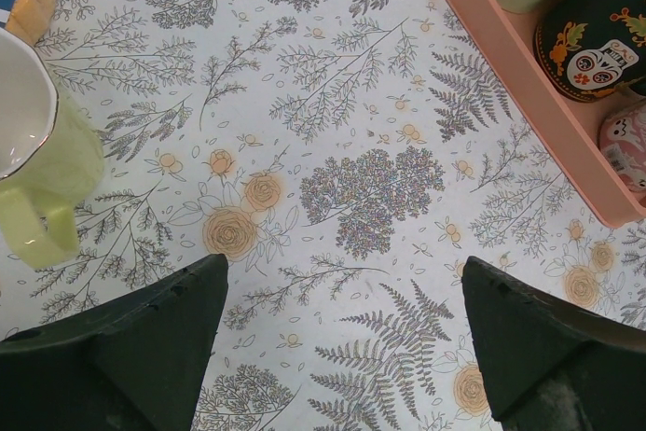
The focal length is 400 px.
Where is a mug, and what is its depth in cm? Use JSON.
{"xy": [18, 177], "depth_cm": 18.1}
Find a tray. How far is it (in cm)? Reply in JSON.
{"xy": [564, 120], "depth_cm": 36.8}
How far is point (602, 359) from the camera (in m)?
0.067
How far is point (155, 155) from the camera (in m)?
0.299
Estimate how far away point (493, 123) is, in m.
0.386
